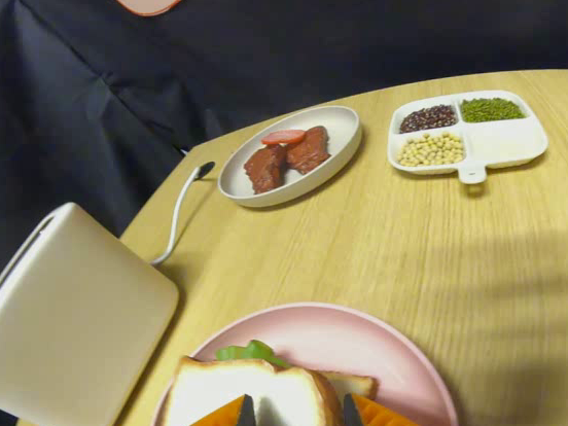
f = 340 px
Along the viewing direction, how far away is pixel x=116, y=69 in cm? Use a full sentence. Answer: The range from the camera to pixel x=116, y=69 is 85.3 centimetres.
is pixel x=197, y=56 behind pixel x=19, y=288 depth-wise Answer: Yes.
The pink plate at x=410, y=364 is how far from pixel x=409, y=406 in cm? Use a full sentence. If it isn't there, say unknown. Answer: The distance of pixel x=409, y=406 from the pink plate at x=410, y=364 is about 2.7 centimetres.
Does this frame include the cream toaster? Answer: Yes.
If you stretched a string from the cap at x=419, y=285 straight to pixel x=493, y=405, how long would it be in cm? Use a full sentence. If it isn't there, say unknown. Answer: unknown
